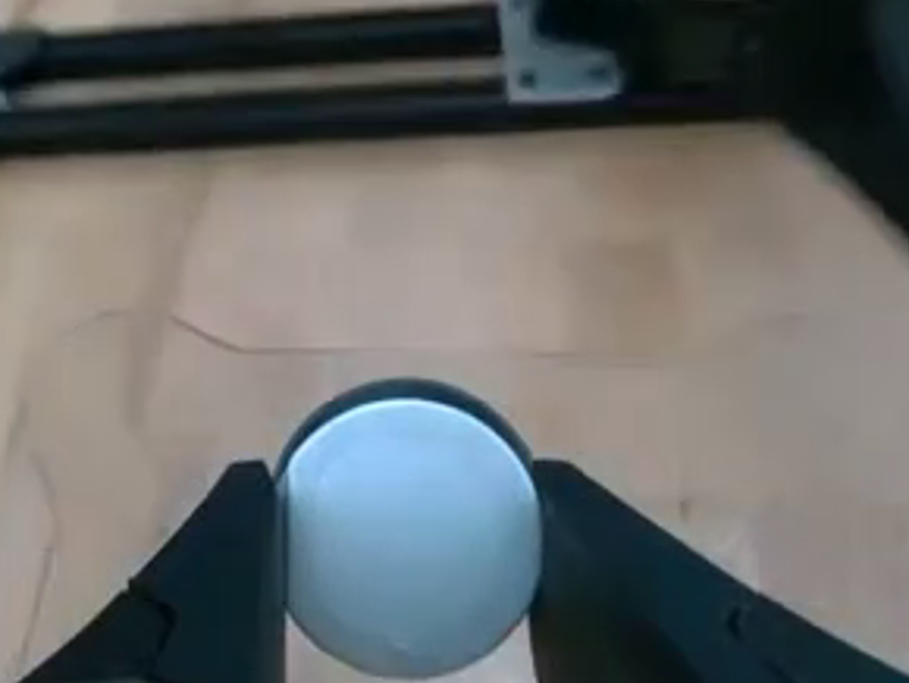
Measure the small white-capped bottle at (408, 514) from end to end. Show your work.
Actual size ≈ 2.9 cm
Edges: (398, 379), (421, 679)
Size in the image = sqrt((421 - 398)^2 + (679 - 379)^2) = 301 px
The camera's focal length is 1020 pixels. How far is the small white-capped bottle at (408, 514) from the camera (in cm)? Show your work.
Distance = focal length * actual size / size in the image = 1020 * 2.9 / 301 = 9.8 cm
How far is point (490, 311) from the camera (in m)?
0.427
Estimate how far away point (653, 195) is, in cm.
44.8
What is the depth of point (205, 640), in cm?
6.8
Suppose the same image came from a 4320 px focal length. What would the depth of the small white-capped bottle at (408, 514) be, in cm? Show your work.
Distance = focal length * actual size / size in the image = 4320 * 2.9 / 301 = 41.6 cm
